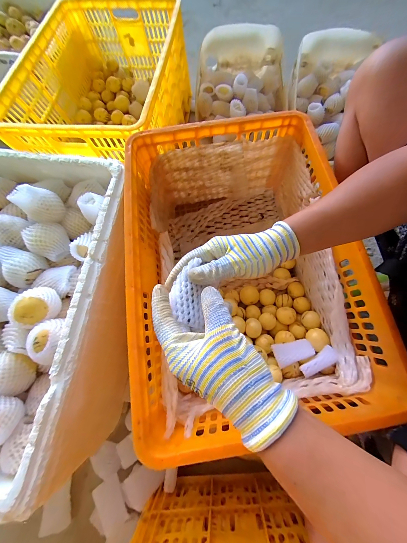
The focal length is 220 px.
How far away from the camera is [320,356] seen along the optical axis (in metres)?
0.505

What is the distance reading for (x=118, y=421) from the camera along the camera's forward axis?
0.632m

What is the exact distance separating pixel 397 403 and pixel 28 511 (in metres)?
0.550

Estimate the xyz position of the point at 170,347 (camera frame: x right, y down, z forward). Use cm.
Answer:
(-2.9, 6.6, 22.2)

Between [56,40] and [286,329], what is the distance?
112.9cm

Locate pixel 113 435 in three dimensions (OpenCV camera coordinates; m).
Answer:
(-0.218, 0.399, 0.642)

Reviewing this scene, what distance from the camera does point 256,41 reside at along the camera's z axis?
0.705 meters

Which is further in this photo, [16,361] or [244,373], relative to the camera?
[16,361]

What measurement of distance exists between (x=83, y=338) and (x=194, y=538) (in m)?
0.415

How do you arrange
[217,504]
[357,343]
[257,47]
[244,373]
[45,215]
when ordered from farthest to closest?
[257,47] > [217,504] > [45,215] > [357,343] > [244,373]

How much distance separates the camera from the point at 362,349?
0.431 metres

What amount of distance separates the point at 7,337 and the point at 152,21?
39.69 inches

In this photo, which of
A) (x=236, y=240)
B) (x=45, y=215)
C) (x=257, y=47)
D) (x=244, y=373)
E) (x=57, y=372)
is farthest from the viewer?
(x=257, y=47)

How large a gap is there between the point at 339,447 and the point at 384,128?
526 millimetres

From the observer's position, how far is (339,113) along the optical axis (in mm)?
705

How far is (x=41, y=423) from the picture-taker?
382 millimetres

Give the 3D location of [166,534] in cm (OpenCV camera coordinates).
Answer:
(-6.4, 48.2, 49.7)

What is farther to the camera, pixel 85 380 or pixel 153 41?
pixel 153 41

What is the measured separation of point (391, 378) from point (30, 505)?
0.560m

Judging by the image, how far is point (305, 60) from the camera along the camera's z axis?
71.2cm

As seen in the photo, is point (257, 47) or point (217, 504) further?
point (257, 47)

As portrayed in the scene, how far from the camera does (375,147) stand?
41.0cm

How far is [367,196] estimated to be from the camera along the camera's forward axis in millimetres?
262
